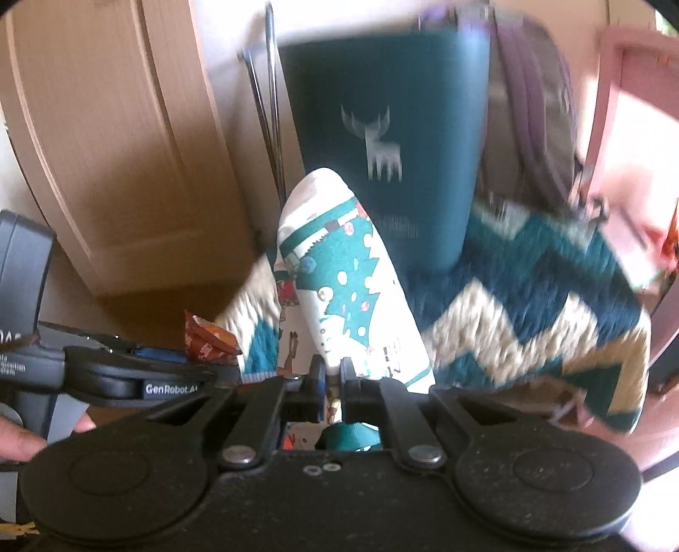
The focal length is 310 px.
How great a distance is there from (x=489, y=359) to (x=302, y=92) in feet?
1.301

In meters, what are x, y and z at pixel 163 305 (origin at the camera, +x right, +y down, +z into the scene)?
(-0.588, 0.055, 0.963)

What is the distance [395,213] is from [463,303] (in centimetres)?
13.5

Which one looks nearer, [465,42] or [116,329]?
[465,42]

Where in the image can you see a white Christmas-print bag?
[340,289]

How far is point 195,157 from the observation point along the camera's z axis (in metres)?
0.699

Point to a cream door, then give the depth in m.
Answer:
(115,148), 0.644 m

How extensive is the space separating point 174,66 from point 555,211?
0.863 metres

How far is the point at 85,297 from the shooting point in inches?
40.49

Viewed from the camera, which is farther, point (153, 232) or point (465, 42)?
point (153, 232)

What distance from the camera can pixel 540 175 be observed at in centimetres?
42.7

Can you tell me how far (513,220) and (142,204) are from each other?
935 mm

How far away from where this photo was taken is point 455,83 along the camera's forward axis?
0.217 metres

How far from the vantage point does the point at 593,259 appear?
0.373 m

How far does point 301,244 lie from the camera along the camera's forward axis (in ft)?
0.437

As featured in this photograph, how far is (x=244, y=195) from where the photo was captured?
35.08 inches

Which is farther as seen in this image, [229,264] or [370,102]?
[229,264]

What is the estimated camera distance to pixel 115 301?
1008mm

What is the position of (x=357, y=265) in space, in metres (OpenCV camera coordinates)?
(0.010, -0.011, 0.138)
